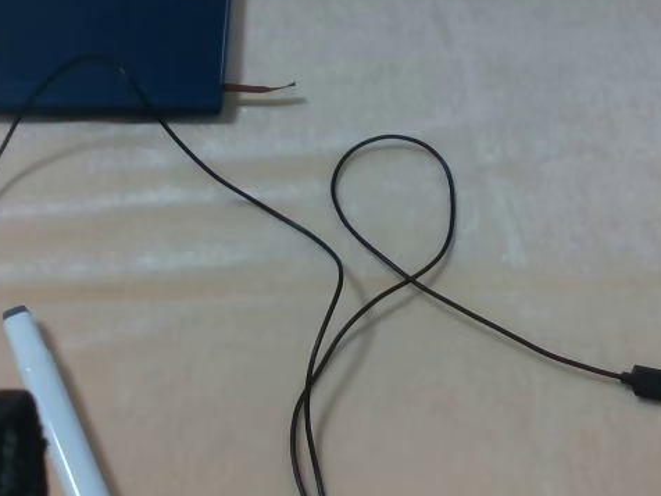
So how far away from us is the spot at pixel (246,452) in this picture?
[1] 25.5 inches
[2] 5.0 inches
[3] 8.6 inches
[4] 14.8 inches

4

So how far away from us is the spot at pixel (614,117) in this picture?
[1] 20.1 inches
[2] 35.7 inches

1

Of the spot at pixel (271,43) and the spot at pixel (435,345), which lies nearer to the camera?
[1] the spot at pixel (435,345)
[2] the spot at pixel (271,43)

1

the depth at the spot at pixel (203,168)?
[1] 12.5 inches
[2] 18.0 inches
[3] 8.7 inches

2

